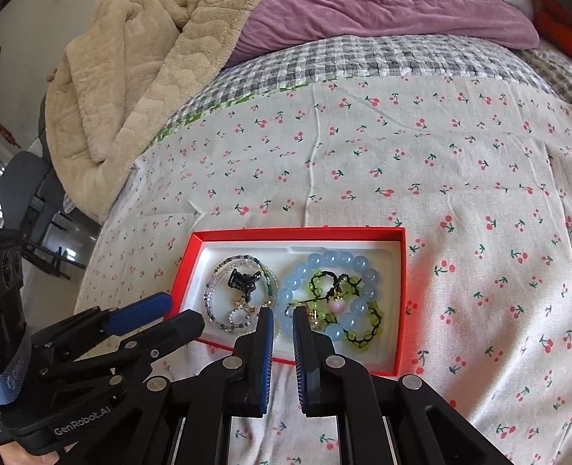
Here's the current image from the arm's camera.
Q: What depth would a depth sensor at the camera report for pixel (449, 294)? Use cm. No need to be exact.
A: That's 16 centimeters.
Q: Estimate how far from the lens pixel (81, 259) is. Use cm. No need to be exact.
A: Estimated at 203 centimeters.
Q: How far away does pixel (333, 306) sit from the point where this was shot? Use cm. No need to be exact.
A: It's about 15 centimeters away.
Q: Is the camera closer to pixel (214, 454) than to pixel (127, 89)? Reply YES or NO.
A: YES
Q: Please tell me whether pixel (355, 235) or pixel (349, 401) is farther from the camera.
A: I'd go with pixel (355, 235).
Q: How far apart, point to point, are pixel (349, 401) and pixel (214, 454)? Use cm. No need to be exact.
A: It's about 4 centimeters.
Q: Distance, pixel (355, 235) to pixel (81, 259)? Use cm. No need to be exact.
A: Approximately 295 centimeters.
